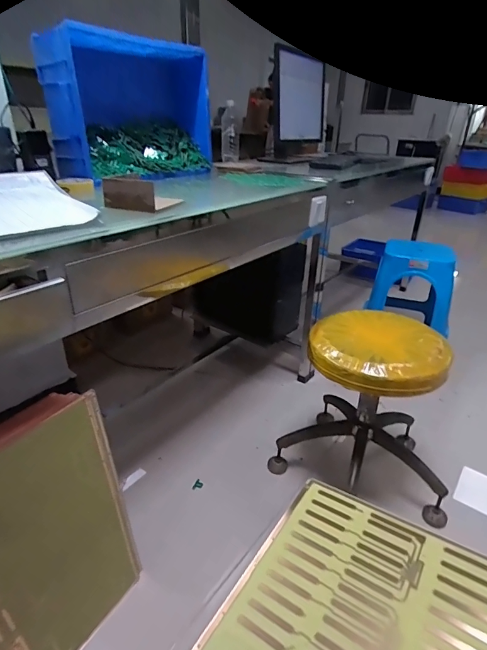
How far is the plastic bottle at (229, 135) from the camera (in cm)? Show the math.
Opposite edges: (230, 99), (229, 162)
True size ≈ 24.5 cm
Size in pixels = √((230 - 229)² + (162 - 99)²) = 63 px
Focal length ≈ 390 px
Depth = focal length · true size / size in pixels = 390 · 24.5 / 63 = 151.7 cm
